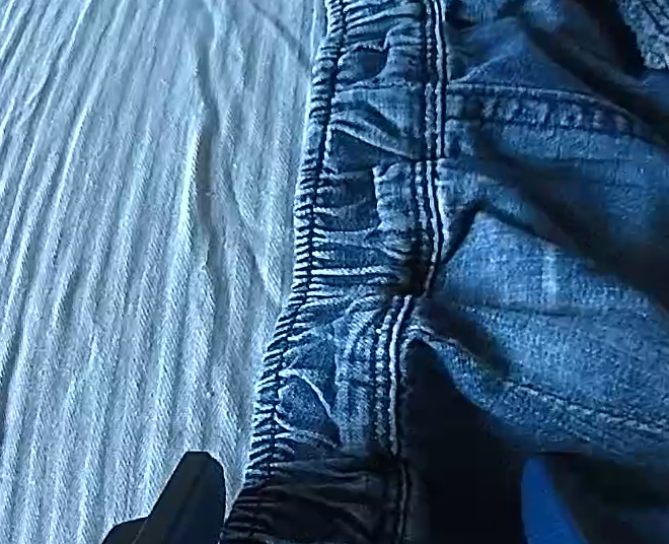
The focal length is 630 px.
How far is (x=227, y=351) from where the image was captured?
0.144 metres

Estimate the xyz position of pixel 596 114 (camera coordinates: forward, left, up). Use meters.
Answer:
(0.131, -0.060, 0.037)

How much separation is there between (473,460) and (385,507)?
0.062 feet

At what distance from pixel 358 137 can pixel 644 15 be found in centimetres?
9.7

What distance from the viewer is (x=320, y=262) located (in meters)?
0.136

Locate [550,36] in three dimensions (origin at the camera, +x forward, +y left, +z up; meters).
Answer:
(0.146, -0.055, 0.061)

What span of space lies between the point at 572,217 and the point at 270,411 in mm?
75

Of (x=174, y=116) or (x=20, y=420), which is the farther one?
(x=174, y=116)

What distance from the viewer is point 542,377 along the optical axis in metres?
0.106

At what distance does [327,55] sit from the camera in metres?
0.154

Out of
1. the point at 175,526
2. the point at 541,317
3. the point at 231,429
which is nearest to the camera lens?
the point at 175,526

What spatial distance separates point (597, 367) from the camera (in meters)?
0.104

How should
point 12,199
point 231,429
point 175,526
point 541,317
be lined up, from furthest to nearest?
point 12,199 → point 231,429 → point 541,317 → point 175,526

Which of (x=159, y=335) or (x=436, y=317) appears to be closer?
(x=436, y=317)

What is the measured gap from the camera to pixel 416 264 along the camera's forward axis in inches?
4.98

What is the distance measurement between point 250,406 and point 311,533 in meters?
0.036

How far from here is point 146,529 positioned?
8.6 cm

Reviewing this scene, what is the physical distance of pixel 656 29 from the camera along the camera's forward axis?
15.2 cm

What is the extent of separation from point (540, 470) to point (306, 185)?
0.267ft

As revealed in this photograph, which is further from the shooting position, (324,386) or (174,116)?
(174,116)

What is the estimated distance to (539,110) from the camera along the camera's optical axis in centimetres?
13.4

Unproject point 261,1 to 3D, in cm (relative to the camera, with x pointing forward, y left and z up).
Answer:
(19.9, 2.6, 9.3)

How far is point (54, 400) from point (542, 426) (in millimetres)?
113
